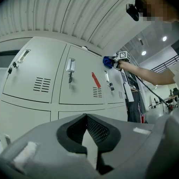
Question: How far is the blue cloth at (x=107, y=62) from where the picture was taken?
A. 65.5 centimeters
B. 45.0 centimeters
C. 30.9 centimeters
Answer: B

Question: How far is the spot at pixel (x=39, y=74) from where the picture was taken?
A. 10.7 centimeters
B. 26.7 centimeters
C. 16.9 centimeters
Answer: C

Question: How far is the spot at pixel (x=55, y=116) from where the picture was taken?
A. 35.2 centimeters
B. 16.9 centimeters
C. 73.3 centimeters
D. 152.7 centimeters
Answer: B

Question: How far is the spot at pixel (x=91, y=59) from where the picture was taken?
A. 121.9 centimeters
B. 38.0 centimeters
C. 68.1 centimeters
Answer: B

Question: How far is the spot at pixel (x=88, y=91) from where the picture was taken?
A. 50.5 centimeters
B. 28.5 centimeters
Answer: B

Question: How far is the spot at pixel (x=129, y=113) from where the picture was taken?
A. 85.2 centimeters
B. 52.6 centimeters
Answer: A

